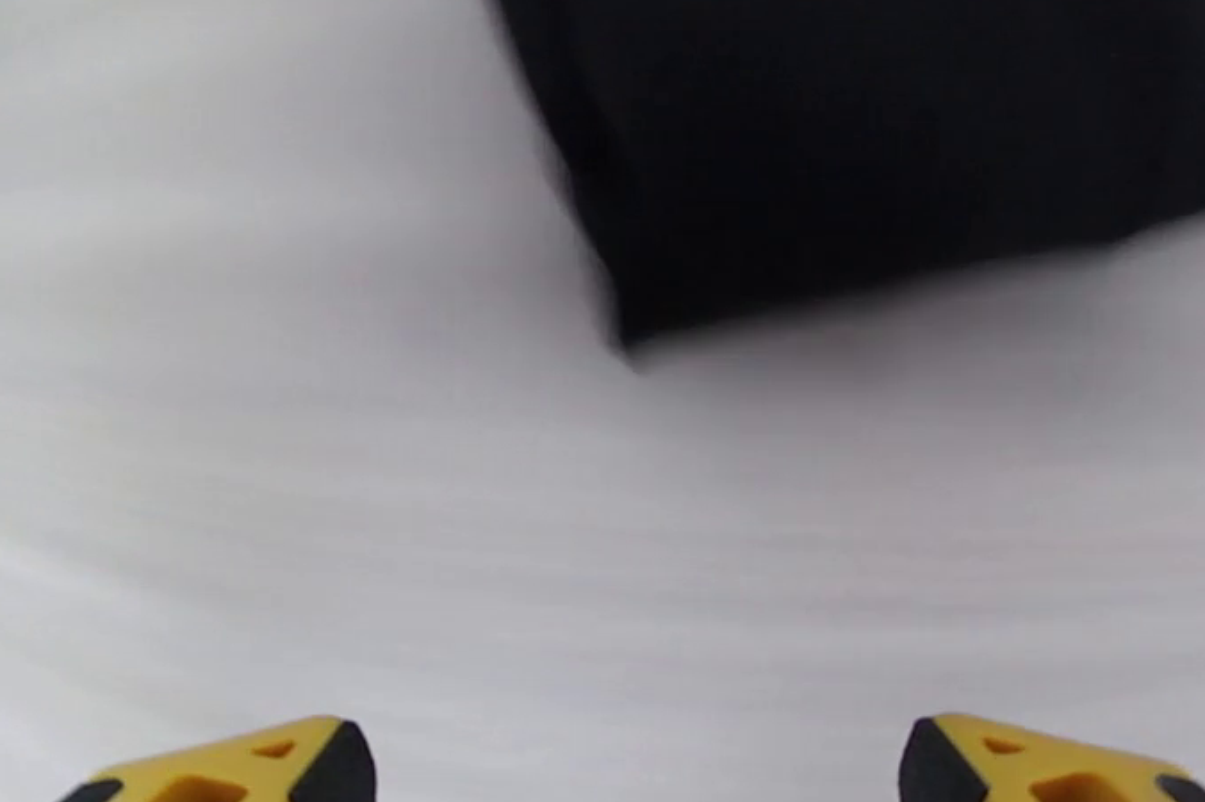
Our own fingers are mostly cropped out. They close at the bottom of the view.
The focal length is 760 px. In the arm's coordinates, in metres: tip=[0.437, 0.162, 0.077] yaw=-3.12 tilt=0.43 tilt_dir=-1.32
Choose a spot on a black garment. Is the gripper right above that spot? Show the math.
Black garment: pixel (785, 132)
Going straight down, the gripper lands at: (689, 605)
Error right in the picture ~ 0.020 m
Error up in the picture ~ 0.098 m
Picture right, in the arm's axes = (cos(yaw), sin(yaw)) = (cos(-3.12), sin(-3.12)) = (-1.000, -0.022)
Picture up, in the arm's axes = (-sin(yaw), cos(yaw)) = (0.022, -1.000)
Move = error right * picture right + error up * picture up = 0.020 * (-1.000, -0.022) + 0.098 * (0.022, -1.000) = (-0.018, -0.098) m
New position = tip + move = (0.437, 0.162) + (-0.018, -0.098) = (0.419, 0.064) m
Length of the move = sqrt((-0.018)**2 + (-0.098)**2) = 0.100 m
Lined up (within 0.02 m)? 0.100 >= 0.02, so no
